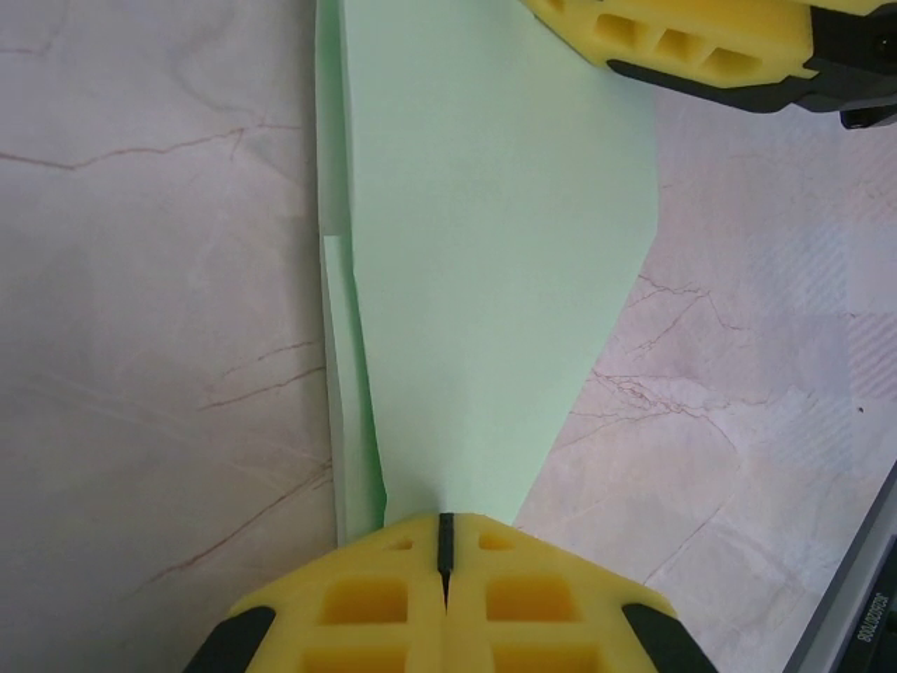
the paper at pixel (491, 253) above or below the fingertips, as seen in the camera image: above
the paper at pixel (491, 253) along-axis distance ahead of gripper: 3.1 centimetres
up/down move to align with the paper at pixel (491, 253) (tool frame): 4.2 centimetres up
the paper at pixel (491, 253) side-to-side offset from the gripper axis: 0.9 centimetres to the right
